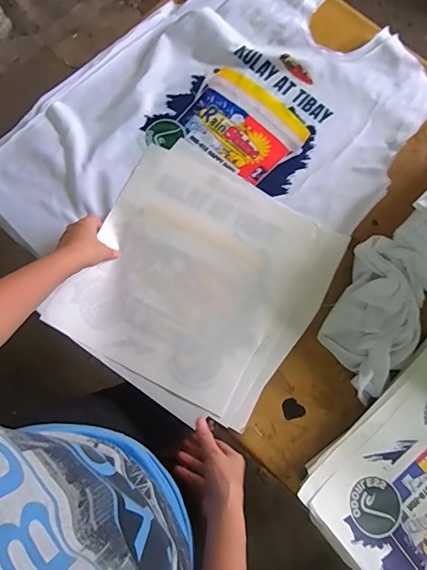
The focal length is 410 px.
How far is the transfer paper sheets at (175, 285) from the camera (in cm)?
64.7
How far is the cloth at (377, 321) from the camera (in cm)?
63.0
